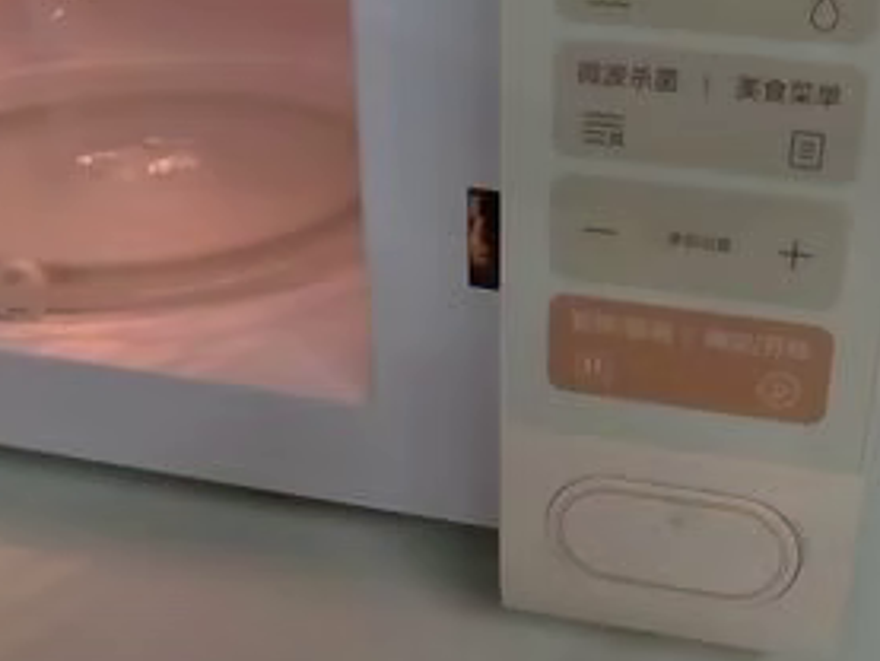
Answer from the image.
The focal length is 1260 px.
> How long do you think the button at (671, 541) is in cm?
5.7 cm.
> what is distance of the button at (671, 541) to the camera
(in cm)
28.1 cm.
